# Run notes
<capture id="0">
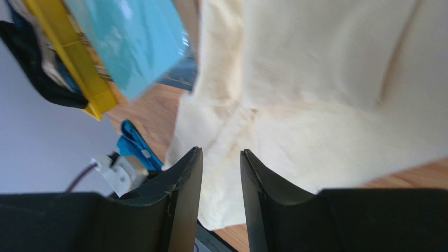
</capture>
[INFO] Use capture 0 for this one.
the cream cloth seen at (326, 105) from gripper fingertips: 9 cm.
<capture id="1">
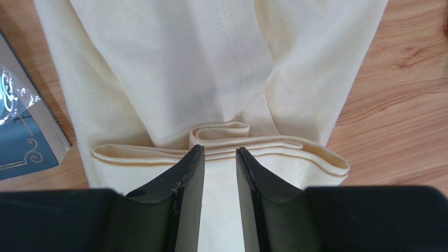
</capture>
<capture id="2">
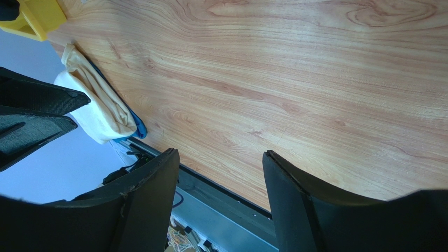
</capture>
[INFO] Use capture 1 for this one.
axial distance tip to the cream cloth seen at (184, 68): 5 cm.
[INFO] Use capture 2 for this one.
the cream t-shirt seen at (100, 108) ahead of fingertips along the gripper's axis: 25 cm.
